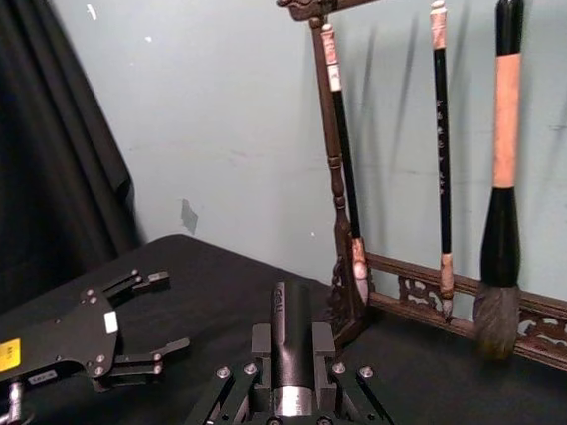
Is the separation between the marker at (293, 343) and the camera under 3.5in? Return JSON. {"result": false}
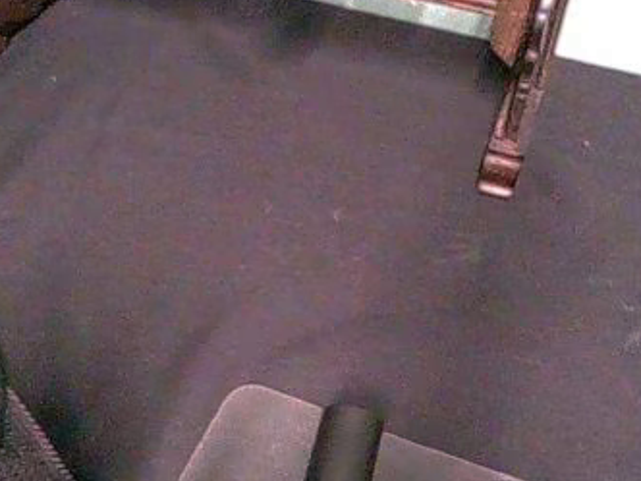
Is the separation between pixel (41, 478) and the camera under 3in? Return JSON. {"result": false}
